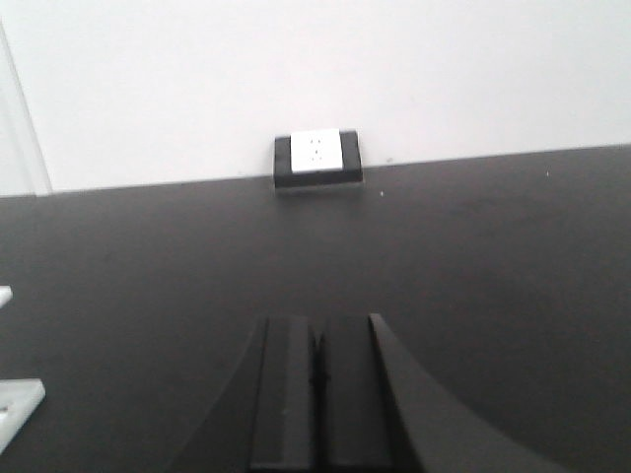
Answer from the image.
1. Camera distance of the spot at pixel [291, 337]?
10.3 centimeters
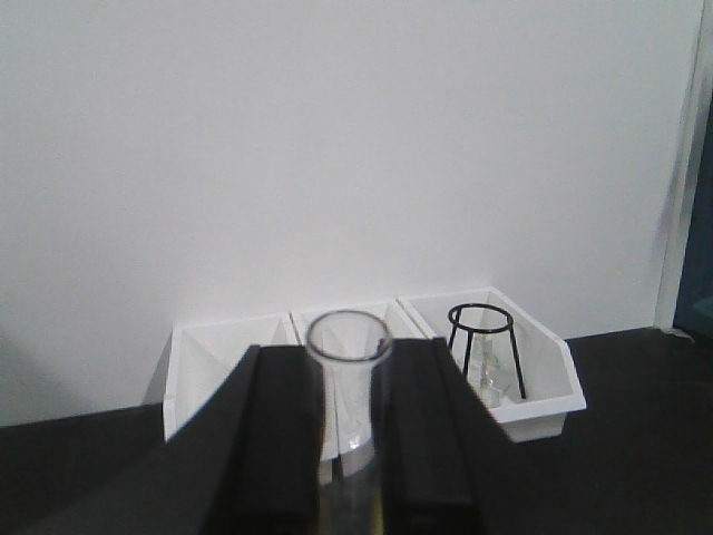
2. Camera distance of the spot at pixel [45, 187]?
65.7 centimeters
